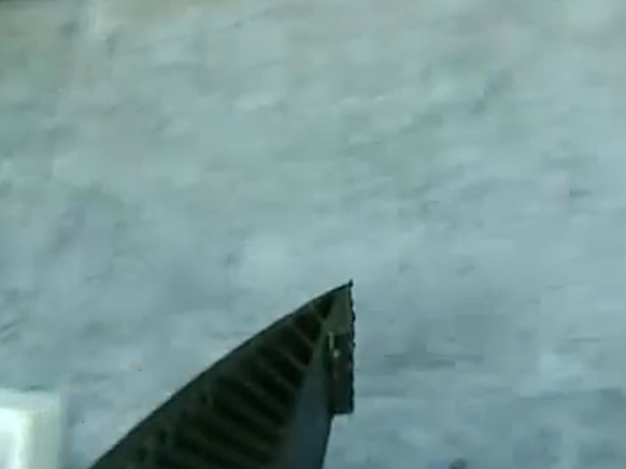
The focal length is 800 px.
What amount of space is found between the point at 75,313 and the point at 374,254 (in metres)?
0.075

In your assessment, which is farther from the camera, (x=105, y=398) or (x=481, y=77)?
(x=105, y=398)

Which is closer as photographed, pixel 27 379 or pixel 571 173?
pixel 571 173

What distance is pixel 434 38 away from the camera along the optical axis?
164 millimetres

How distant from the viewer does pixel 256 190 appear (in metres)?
0.182

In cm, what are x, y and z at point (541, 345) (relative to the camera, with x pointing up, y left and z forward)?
(-2.4, -5.0, 17.3)

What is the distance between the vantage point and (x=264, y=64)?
0.574 ft

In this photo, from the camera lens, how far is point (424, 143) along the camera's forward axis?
169mm

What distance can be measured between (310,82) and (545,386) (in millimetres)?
84

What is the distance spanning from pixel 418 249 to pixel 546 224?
0.028m

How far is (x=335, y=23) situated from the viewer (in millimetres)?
169

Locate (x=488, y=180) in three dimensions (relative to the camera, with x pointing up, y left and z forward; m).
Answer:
(0.011, -0.037, 0.168)

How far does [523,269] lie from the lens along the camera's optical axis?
6.68 inches

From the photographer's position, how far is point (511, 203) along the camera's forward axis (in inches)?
6.59

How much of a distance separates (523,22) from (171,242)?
0.306ft

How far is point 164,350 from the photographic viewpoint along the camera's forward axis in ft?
0.647

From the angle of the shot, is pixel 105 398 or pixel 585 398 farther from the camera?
pixel 105 398

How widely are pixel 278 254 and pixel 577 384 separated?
0.238 ft

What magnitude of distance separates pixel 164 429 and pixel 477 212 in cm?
9.2

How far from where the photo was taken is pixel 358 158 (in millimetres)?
174

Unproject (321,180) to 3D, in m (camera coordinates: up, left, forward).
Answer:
(0.012, -0.002, 0.178)
